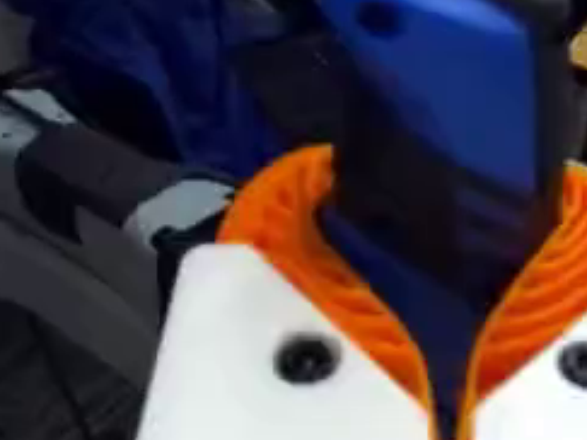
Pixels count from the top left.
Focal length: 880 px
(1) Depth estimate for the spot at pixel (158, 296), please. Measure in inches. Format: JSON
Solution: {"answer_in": 17.0}
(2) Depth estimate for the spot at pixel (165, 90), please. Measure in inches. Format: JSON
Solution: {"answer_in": 58.2}
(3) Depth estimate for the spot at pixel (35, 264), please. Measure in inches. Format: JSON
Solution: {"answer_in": 20.1}
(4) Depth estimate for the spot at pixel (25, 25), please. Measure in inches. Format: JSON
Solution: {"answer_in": 100.5}
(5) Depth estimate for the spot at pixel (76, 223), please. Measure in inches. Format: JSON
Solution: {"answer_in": 18.3}
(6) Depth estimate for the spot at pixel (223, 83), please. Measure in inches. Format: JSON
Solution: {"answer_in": 59.6}
